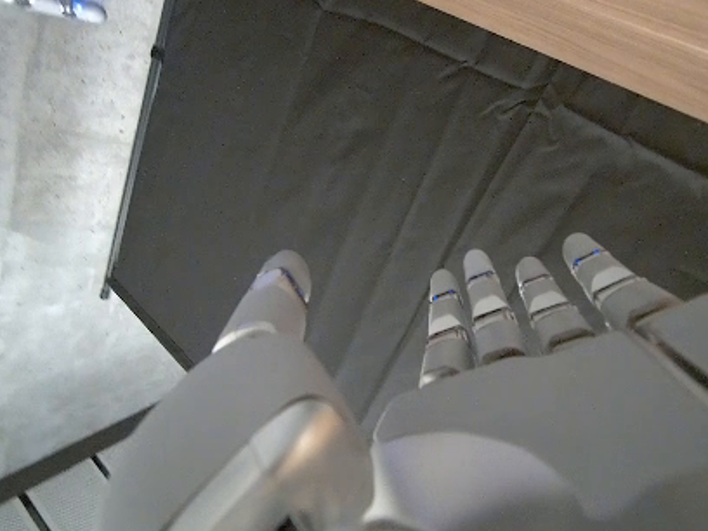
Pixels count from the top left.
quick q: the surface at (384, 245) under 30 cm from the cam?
no
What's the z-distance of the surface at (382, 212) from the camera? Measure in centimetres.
63.7 cm
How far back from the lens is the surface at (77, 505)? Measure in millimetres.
1129 mm
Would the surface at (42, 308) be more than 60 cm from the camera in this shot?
yes
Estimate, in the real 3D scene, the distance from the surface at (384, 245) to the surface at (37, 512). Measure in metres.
1.201 m
